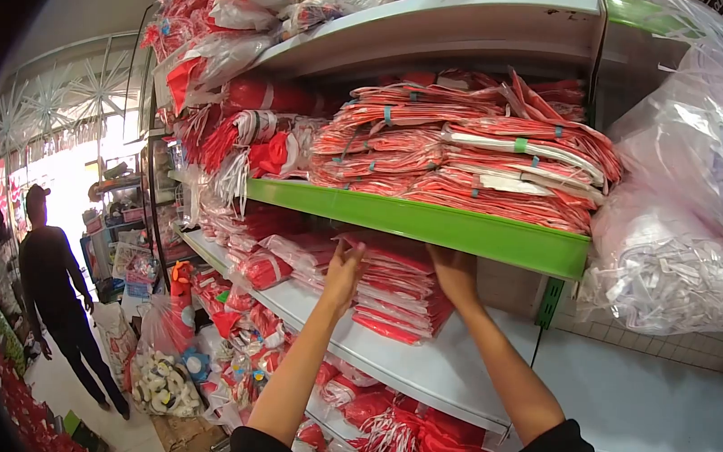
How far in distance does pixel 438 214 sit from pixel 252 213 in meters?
0.67

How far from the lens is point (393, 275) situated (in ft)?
1.77

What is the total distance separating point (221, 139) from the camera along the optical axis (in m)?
0.54

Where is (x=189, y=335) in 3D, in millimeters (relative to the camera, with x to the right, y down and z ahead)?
(-1040, 611, 1313)

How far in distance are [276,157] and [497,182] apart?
447 millimetres

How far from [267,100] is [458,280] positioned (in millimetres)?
562

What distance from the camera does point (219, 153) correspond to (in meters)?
0.52

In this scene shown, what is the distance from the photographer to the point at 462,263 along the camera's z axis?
0.40 metres

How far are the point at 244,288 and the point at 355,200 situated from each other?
1.482ft

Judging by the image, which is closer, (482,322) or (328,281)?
(482,322)

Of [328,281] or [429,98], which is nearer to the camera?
[429,98]

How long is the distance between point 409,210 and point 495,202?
11.0cm

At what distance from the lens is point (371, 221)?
14.57 inches

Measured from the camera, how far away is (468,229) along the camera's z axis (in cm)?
28.3

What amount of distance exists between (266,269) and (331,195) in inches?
15.39

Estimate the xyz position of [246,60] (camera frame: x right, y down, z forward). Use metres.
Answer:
(-0.246, -0.337, 0.459)

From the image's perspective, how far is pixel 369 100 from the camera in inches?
15.21

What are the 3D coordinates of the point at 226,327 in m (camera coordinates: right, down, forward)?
(-0.609, 0.433, 1.064)

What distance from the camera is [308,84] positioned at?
66.4cm

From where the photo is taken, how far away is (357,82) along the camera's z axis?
0.78 m
